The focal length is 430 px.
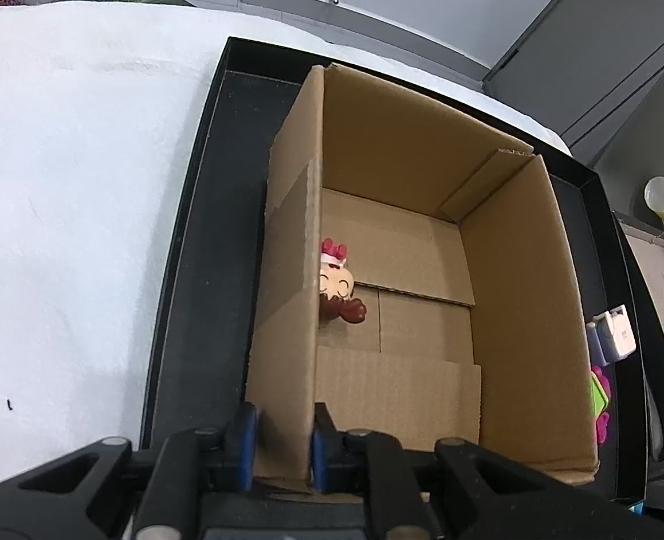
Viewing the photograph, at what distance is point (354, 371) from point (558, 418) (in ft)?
0.378

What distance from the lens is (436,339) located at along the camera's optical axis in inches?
10.44

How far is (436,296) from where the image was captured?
10.74 inches

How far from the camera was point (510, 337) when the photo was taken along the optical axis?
240mm

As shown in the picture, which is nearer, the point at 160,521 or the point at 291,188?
the point at 160,521

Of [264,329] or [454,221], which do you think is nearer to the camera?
[264,329]

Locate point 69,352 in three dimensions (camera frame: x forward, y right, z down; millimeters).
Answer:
(192, -139, 42)

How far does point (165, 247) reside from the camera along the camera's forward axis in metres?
0.240

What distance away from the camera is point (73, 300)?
8.06 inches

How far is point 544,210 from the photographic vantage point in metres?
0.231

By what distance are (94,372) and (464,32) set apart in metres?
1.555

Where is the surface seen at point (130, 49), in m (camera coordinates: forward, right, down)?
(0.295, -0.161, -0.190)

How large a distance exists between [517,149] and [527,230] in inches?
1.97

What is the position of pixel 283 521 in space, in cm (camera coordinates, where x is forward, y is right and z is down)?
(18.5, -2.2, 12.5)

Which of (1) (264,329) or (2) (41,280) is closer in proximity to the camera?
(1) (264,329)

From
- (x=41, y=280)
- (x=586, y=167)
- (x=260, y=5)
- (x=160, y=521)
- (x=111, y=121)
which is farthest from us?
(x=260, y=5)

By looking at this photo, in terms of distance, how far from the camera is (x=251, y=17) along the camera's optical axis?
36.4cm

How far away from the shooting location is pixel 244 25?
1.158ft

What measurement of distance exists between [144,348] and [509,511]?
20.0 centimetres

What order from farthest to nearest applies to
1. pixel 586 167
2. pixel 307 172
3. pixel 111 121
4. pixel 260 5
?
pixel 260 5 > pixel 586 167 > pixel 111 121 > pixel 307 172

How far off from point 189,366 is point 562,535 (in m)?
0.200

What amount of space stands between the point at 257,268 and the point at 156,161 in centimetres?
10.1

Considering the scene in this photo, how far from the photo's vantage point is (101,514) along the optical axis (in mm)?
61
